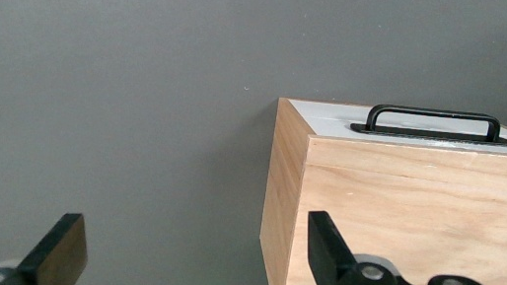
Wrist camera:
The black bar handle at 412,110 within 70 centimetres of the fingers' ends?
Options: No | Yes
Yes
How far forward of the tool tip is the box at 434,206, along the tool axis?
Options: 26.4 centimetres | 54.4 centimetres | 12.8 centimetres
26.4 centimetres
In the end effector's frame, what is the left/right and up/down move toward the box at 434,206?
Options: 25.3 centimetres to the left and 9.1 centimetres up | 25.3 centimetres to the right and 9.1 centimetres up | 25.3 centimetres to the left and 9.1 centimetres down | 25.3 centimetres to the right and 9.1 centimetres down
25.3 centimetres to the right and 9.1 centimetres down
